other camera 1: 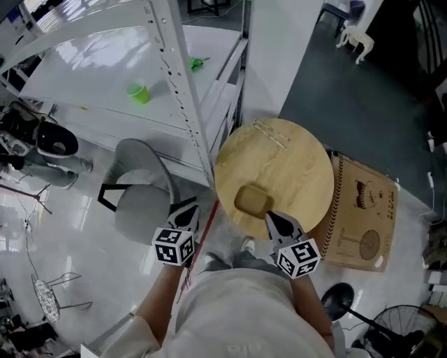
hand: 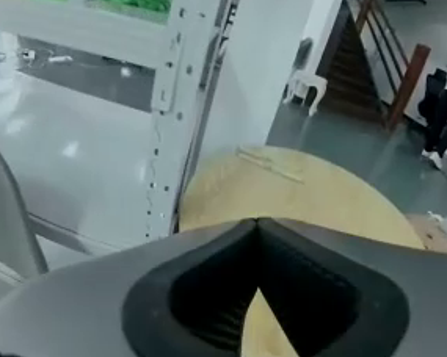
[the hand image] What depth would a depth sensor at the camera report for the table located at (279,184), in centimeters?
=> 60.2
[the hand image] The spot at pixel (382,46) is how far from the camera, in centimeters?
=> 344.0
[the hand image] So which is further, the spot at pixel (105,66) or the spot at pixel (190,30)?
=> spot at pixel (105,66)
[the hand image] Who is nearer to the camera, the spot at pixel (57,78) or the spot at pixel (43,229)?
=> spot at pixel (43,229)
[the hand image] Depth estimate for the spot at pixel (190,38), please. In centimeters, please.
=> 23.3
